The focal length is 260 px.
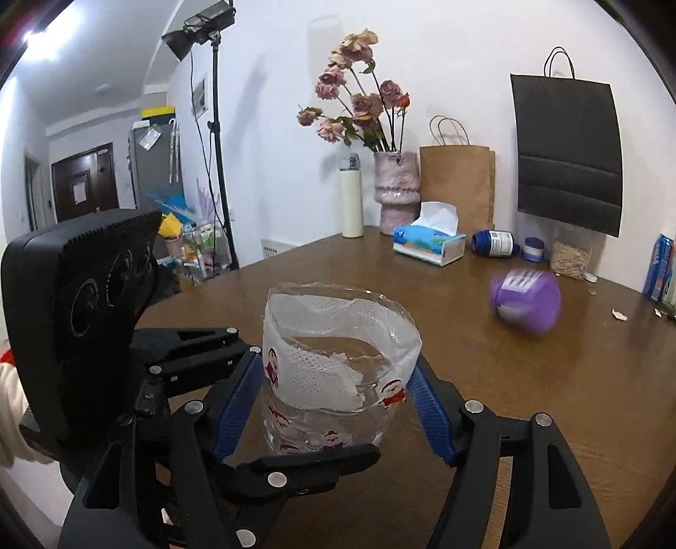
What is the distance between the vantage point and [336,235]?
2.497 ft

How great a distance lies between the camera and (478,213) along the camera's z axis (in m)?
0.553

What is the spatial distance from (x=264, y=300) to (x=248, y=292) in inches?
2.00

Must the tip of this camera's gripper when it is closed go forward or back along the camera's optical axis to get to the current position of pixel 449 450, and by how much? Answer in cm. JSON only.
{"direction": "back", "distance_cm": 7.0}

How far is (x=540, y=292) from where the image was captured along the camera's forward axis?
22.8 centimetres

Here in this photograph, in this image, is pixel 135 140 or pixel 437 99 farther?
pixel 135 140

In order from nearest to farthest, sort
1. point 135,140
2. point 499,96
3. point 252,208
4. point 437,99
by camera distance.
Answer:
point 499,96 → point 437,99 → point 252,208 → point 135,140

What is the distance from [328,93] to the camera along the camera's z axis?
1.927 ft

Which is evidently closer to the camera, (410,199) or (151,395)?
(151,395)

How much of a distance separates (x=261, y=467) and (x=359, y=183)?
0.698 meters

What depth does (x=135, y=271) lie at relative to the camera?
90mm

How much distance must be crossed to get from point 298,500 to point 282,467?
102 millimetres

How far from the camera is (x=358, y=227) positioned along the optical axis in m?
0.722

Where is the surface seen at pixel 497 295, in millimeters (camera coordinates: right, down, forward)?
(203, 10, 275)

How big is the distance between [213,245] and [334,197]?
1.113m

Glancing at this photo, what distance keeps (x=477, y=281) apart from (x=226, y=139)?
1649 millimetres

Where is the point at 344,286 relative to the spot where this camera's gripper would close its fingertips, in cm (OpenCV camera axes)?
(1.8, -3.8, 31.2)

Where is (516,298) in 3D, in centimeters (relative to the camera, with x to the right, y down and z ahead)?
(21.4, 1.3, 25.0)

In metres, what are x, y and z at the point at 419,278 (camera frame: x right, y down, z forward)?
(0.154, -0.015, 0.449)

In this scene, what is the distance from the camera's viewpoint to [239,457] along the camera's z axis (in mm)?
167

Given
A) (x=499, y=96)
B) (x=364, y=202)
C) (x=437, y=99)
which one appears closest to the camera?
(x=499, y=96)

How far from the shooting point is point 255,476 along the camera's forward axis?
0.071m

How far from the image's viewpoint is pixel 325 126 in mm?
602

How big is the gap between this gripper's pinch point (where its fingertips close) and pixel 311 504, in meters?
0.115

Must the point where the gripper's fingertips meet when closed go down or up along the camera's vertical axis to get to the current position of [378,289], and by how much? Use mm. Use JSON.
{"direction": "up", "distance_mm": 33}

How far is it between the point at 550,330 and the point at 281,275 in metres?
0.483

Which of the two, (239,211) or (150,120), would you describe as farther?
(150,120)
